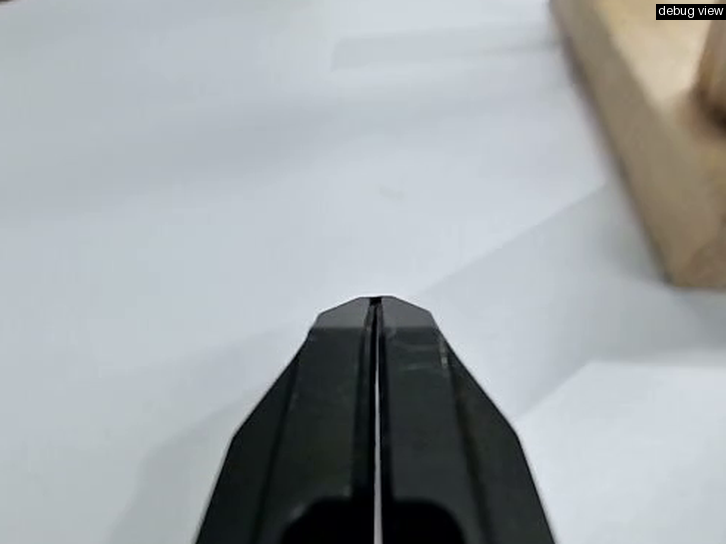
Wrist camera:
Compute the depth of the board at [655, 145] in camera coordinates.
It's about 13.1 centimeters away.
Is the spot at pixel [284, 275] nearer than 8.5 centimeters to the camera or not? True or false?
false
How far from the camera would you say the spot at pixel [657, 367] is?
That's 10.0 centimeters.
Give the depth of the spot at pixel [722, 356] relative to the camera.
Roughly 10.0 centimeters.
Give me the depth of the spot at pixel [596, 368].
About 10.1 centimeters.
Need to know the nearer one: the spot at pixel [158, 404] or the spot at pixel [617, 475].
The spot at pixel [617, 475] is closer.
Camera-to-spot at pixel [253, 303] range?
Looks like 12.4 centimeters.
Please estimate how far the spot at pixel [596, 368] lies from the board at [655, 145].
It comes to 7.4 centimeters.
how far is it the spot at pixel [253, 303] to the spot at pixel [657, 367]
It comes to 10.1 centimeters.
